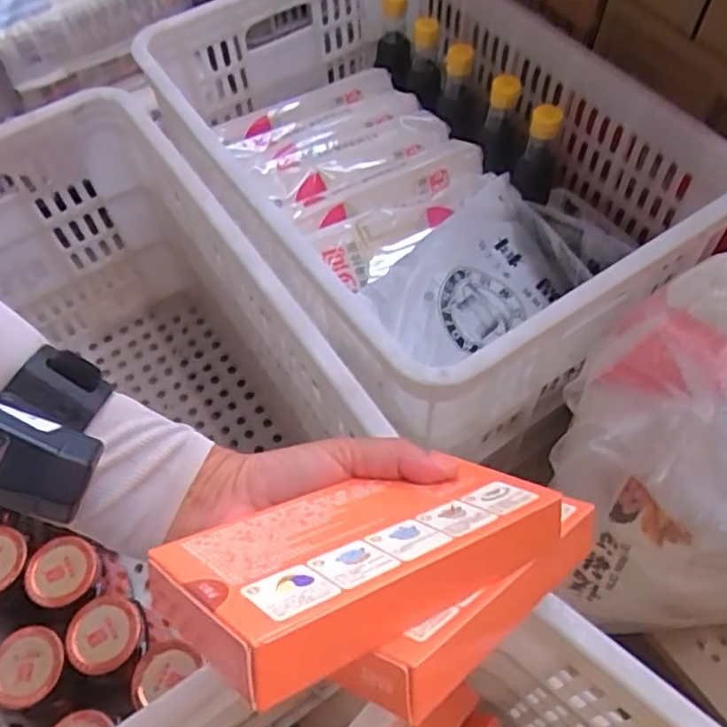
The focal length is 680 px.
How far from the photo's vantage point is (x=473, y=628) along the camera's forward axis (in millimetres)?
258

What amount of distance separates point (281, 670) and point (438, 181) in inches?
23.85

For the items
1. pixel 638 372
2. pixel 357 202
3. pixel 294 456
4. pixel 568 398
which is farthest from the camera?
pixel 357 202

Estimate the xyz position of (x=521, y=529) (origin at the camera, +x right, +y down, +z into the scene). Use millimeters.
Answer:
(64, 68, 280)

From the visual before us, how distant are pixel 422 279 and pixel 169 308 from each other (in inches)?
15.62

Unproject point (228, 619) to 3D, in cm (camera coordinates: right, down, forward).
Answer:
(-4.3, 8.1, 21.6)

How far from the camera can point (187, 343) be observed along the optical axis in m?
0.843

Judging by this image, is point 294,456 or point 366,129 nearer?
point 294,456

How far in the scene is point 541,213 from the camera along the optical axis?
0.711 metres

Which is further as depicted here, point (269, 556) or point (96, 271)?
point (96, 271)

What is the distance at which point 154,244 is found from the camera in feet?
2.674

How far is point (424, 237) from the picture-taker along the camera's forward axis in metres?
0.670

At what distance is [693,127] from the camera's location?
579 mm

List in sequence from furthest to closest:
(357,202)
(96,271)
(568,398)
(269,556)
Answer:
(96,271) > (357,202) > (568,398) > (269,556)

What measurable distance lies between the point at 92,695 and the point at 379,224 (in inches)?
19.49

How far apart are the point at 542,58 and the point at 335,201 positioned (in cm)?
25.4

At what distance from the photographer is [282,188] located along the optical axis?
72.1 centimetres

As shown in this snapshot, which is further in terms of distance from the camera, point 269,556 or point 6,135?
point 6,135

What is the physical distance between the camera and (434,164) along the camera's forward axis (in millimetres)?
739

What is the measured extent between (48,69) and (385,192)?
519 millimetres

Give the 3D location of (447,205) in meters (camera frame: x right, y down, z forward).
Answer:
(0.088, -0.166, 0.715)

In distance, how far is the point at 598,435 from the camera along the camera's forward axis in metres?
0.506

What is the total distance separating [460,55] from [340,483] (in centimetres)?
58.5
